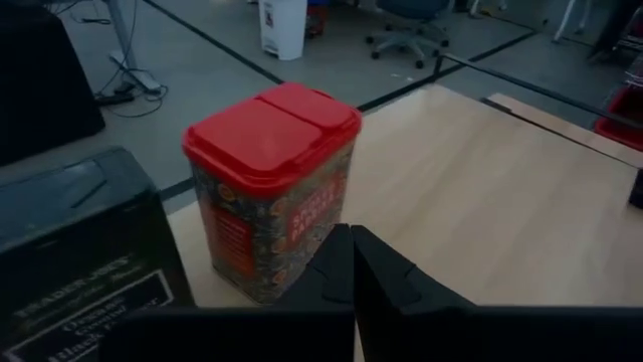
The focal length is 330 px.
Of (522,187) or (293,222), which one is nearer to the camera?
(293,222)

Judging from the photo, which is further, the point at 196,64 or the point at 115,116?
the point at 196,64

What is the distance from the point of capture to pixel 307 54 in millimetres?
2768

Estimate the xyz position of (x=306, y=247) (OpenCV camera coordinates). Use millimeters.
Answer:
(-8, 30, 154)

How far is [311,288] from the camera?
64mm

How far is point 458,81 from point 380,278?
2.907 metres

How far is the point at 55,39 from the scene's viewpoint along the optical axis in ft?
4.598

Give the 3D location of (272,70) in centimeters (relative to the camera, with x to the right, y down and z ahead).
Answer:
(-38.7, -86.1, 247.6)

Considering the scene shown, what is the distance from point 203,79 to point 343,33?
1614mm

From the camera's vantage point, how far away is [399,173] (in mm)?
236

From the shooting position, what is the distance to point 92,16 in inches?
83.33

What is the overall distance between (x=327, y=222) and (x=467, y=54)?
11.200ft

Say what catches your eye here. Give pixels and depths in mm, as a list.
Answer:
- red tin (268, 188): 107 mm
- dark tin (81, 250): 87 mm

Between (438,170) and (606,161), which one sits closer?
(438,170)

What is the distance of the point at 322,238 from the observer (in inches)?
6.50

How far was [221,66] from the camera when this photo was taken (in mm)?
2459

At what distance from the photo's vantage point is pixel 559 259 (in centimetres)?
19.2

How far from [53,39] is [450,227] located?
1.846 metres
